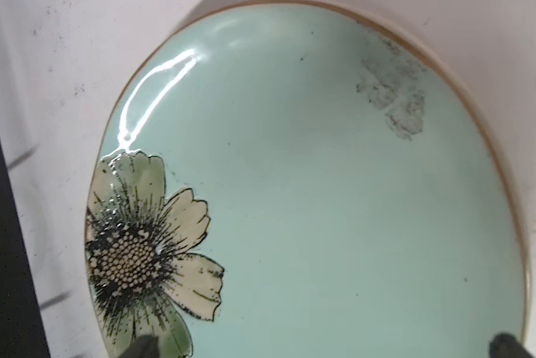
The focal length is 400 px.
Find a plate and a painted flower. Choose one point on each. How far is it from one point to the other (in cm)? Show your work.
Plate: pixel (302, 238), depth ≈ 17.4 cm
Painted flower: pixel (149, 277), depth ≈ 20.0 cm
Difference in the image plane ≈ 8.3 cm
Depth difference = 20.0 - 17.4 = 2.6 cm
Total distance = √(difference in the image plane² + depth difference²) = √(8.3² + 2.6²) = 8.7 cm
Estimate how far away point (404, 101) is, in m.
0.146
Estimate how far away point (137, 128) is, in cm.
19.5
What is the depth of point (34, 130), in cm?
26.5
